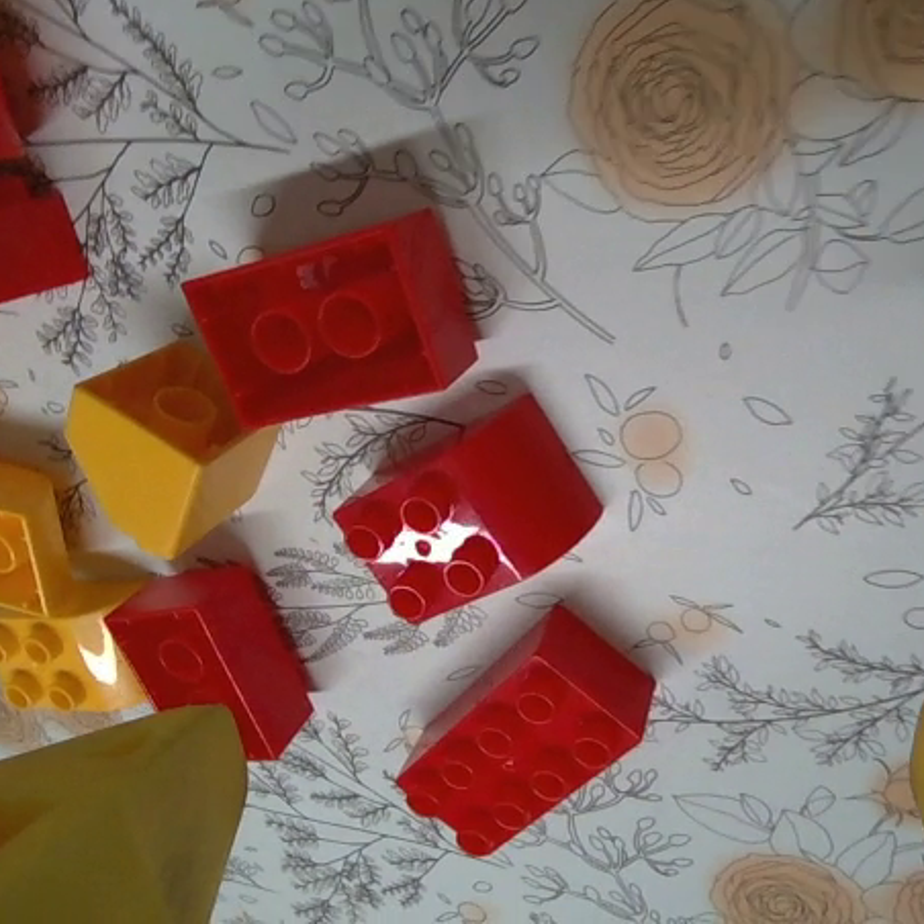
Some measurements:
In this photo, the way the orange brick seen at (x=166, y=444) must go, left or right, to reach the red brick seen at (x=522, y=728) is right.
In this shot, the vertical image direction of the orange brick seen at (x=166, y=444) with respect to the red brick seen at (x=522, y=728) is up.
